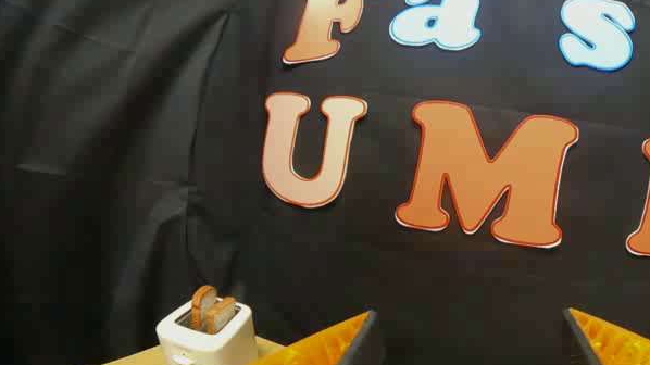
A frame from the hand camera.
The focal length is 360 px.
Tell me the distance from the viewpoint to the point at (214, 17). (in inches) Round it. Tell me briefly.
The point at (214, 17) is at a depth of 41 inches.

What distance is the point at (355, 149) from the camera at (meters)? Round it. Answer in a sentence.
From the lens, the point at (355, 149) is about 0.83 meters away.

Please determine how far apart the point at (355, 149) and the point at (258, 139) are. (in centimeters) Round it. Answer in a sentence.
The segment joining the point at (355, 149) and the point at (258, 139) has a length of 30 centimeters.

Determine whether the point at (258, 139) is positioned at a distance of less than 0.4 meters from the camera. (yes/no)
no

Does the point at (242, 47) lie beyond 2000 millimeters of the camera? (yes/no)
no

